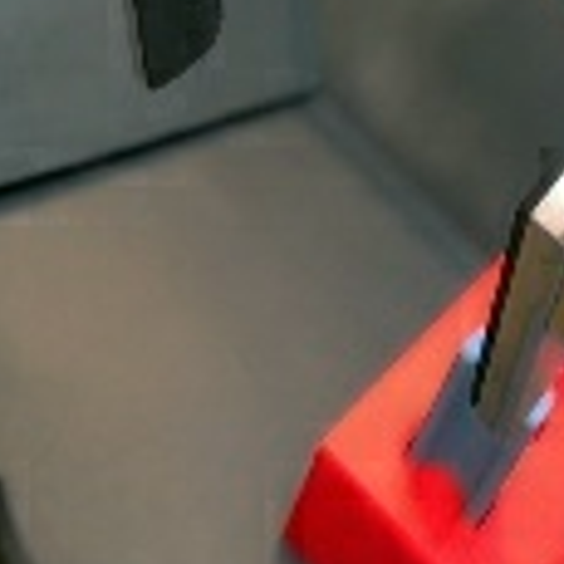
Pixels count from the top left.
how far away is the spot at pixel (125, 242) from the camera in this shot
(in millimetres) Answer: 436 millimetres
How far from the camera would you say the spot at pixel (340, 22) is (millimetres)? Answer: 618 millimetres
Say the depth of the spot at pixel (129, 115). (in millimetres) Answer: 484 millimetres
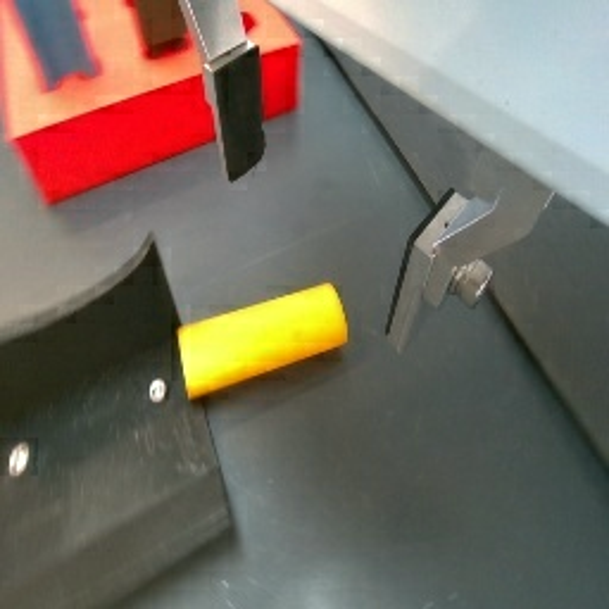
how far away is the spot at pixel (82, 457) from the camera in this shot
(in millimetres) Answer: 205 millimetres
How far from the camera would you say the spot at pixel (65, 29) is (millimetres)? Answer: 265 millimetres
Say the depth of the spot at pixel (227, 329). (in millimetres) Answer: 219 millimetres
